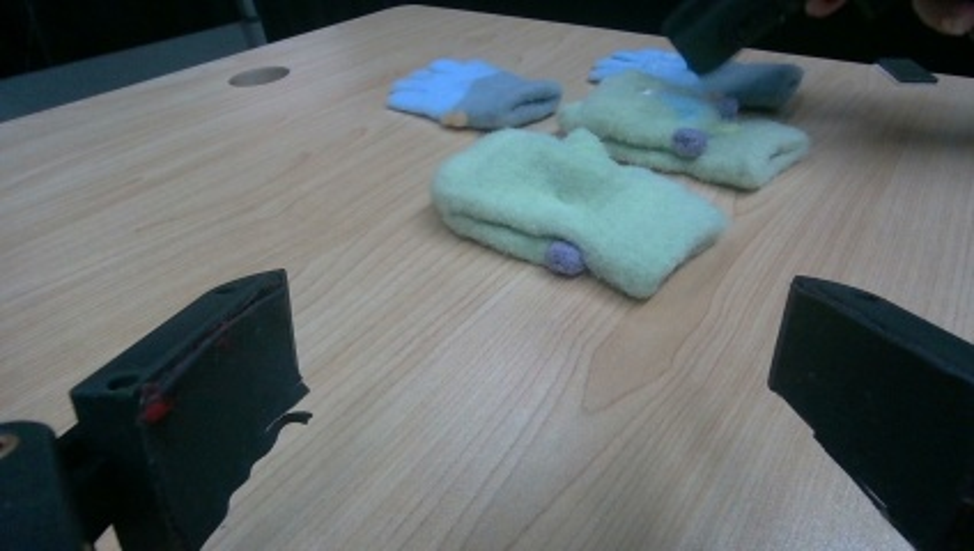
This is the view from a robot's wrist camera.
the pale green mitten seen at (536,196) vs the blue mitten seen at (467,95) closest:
pale green mitten
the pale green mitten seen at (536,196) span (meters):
0.108
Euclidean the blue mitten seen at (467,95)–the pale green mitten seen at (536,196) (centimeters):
14.4
